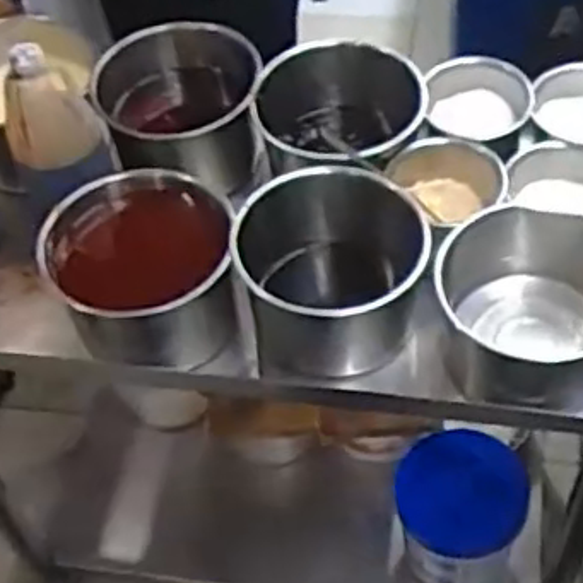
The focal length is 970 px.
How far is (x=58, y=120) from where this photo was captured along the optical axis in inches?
38.72

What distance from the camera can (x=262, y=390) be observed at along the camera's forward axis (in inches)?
36.08

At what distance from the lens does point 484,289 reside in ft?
3.147

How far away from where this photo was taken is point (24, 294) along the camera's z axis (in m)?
1.034

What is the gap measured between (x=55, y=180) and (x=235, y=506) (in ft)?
2.186

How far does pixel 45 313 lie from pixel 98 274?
10.7cm

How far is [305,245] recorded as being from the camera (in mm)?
1039

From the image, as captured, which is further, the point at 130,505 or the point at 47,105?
the point at 130,505

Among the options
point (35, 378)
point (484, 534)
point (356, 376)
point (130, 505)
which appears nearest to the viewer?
point (356, 376)

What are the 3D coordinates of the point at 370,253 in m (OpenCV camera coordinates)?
(0.083, -0.039, 1.011)

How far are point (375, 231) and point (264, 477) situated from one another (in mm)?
678

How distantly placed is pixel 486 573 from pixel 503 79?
2.341 ft

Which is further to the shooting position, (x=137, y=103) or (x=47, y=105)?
(x=137, y=103)

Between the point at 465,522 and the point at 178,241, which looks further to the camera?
the point at 465,522

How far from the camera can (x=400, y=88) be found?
1.049 metres

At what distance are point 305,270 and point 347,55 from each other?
0.797 feet

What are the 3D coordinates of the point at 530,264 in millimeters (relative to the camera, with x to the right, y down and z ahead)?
(241, -27, 956)

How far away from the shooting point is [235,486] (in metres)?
1.562

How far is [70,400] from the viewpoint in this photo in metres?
1.878

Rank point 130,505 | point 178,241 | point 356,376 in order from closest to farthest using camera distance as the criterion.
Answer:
point 356,376, point 178,241, point 130,505

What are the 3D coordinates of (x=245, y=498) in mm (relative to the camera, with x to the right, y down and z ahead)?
(-73, 332, 1555)

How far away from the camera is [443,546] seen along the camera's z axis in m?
1.218

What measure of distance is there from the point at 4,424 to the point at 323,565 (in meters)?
0.717
